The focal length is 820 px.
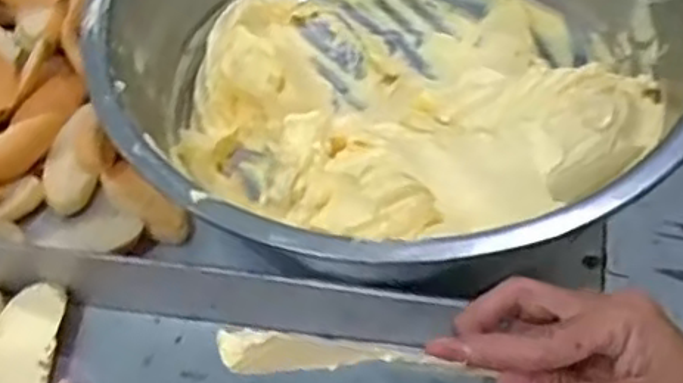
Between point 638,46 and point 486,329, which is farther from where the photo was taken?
point 638,46

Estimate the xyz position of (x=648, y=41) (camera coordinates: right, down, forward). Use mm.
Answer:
(213, -105, 580)

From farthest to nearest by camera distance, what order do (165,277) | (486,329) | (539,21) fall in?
(539,21), (165,277), (486,329)

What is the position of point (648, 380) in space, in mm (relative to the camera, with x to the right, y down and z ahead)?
(124, 76, 339)

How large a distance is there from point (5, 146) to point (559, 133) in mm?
383

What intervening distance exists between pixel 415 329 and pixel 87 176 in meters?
0.26

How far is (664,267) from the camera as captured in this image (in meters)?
0.88

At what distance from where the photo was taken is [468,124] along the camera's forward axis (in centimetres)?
54.9

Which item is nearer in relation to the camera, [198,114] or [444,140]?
[444,140]

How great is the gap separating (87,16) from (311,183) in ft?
0.59

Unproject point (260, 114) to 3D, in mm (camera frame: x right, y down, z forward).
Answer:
(-61, -58, 610)

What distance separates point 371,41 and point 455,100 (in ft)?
0.42

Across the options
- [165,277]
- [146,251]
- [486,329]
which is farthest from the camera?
[146,251]

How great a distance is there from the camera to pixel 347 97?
0.64 meters

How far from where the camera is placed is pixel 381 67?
64.7 cm

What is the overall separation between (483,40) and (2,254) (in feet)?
1.29

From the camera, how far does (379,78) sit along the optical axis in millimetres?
641

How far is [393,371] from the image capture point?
0.51m

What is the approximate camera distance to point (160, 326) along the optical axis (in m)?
0.54

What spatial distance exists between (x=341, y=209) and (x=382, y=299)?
0.06 metres

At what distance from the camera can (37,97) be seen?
0.63 meters

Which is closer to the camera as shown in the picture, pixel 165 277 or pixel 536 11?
pixel 165 277

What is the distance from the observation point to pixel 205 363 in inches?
20.54
